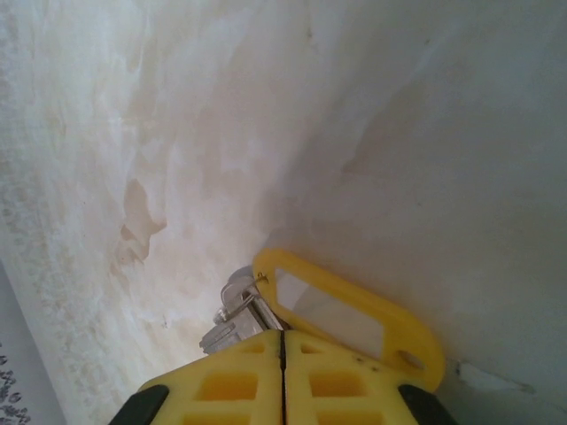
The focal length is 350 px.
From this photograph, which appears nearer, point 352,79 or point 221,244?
point 352,79

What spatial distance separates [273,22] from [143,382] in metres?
0.20

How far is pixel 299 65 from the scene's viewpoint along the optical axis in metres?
0.07

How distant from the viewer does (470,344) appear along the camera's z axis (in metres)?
0.06

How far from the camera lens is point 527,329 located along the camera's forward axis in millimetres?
53

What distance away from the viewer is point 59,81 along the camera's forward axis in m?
0.16

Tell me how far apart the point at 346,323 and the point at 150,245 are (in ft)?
0.31

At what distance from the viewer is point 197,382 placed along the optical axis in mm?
67

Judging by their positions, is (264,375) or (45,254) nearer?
(264,375)

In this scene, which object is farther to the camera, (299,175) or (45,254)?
(45,254)

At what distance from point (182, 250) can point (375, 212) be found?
0.08m

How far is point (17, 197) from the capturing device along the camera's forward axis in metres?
0.31

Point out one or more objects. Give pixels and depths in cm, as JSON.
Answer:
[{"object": "yellow tag", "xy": [332, 311], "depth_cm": 7.8}, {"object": "small key", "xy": [231, 310], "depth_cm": 10.7}]

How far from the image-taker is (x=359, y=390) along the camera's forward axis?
0.07 meters

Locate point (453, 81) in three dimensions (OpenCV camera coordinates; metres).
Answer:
(0.025, -0.020, 0.052)

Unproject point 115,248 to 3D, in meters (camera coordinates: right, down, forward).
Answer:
(-0.082, 0.016, 0.170)

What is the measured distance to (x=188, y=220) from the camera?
0.378 feet
